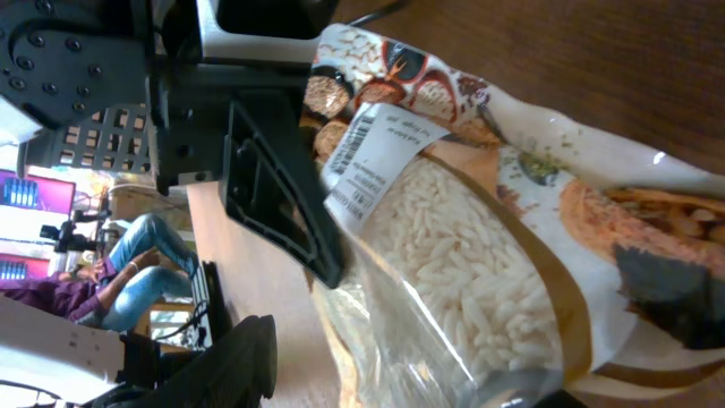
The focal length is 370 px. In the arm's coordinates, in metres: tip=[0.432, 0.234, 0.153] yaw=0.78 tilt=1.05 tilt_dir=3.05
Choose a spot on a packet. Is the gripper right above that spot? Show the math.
Packet: pixel (479, 306)
Where the gripper would land: (392, 336)
Error right in the picture ≈ 0.028 m
Error up in the picture ≈ 0.007 m
Picture right, in the arm's axes = (cos(yaw), sin(yaw)) = (cos(0.78), sin(0.78)) = (0.711, 0.703)
Picture up, in the arm's axes = (-sin(yaw), cos(yaw)) = (-0.703, 0.711)
Move = error right × picture right + error up × picture up = 0.028 × (0.711, 0.703) + 0.007 × (-0.703, 0.711) = (0.015, 0.025) m
New position = tip + move = (0.432, 0.234) + (0.015, 0.025) = (0.447, 0.259) m
Distance to move = √(0.015² + 0.025²) = 0.029 m
Lined up (within 0.02 m)? 0.029 ≥ 0.02, so no
